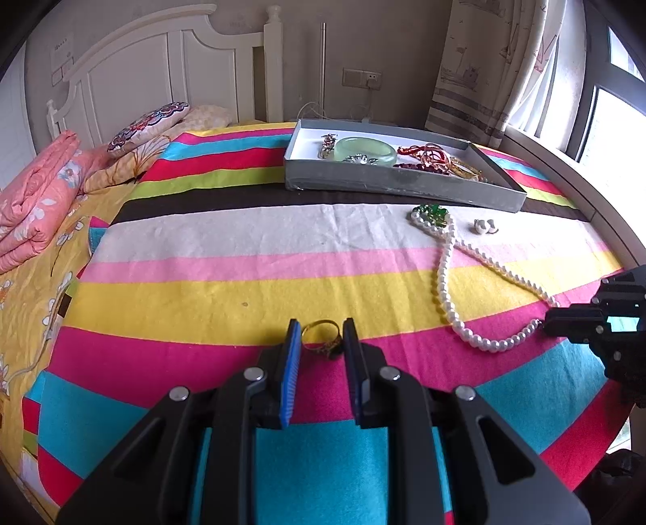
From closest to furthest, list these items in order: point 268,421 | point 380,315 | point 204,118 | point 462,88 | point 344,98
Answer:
point 268,421 < point 380,315 < point 462,88 < point 204,118 < point 344,98

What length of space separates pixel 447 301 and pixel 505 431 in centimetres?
11.0

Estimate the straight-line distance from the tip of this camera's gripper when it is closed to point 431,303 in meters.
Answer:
0.07

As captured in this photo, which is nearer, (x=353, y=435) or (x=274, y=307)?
(x=353, y=435)

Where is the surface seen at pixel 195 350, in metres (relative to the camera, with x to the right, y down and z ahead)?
(-0.072, 0.047, 0.122)

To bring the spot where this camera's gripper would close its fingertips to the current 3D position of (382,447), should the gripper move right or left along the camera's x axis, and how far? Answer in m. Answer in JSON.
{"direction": "right", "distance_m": 0.029}

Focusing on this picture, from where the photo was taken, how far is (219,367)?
116 millimetres

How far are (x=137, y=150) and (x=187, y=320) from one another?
847 millimetres

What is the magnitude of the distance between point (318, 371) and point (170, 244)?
15.5 cm

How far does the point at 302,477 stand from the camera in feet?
0.27

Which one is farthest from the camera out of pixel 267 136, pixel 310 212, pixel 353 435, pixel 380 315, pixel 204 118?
pixel 204 118

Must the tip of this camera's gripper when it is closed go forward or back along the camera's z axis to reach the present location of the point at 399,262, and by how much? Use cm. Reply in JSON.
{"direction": "forward", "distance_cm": 4.3}

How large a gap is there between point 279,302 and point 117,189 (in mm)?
855

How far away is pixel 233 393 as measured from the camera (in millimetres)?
67

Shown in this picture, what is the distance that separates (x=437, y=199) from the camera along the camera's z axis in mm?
238

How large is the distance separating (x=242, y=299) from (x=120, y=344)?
0.09 m

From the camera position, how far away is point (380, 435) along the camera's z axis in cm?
9.6

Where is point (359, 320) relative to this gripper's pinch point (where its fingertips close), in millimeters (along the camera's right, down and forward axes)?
(22, -3, 10)

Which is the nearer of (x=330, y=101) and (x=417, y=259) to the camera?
(x=417, y=259)

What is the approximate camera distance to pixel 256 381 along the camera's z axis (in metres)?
0.07

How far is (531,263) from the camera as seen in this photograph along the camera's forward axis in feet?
0.59

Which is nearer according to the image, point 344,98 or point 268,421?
point 268,421

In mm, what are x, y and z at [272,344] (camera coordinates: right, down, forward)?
(-27, 42, 128)

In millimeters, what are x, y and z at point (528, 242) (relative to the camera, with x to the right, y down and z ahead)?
(227, -26, 203)

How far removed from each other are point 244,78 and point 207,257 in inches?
41.02

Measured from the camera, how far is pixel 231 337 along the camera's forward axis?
0.13 metres

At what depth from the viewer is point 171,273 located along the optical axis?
159 mm
